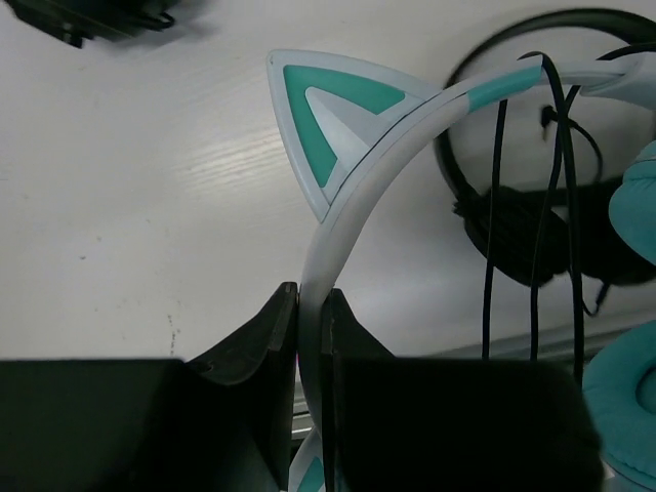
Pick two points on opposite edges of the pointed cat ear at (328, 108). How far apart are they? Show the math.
Physical size ≈ 4.3 cm
Opposite edges: (269, 55), (371, 147)
Apparent size = √((371 - 269)² + (147 - 55)²) = 137 px
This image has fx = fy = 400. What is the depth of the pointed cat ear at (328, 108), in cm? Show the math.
Depth = focal length × physical size / apparent size = 400 × 4.3 / 137 = 12.6 cm
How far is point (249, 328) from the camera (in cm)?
10.1
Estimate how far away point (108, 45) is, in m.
0.29
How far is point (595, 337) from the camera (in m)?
0.31
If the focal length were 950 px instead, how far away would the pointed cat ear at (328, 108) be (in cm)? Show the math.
Depth = focal length × physical size / apparent size = 950 × 4.3 / 137 = 29.8 cm
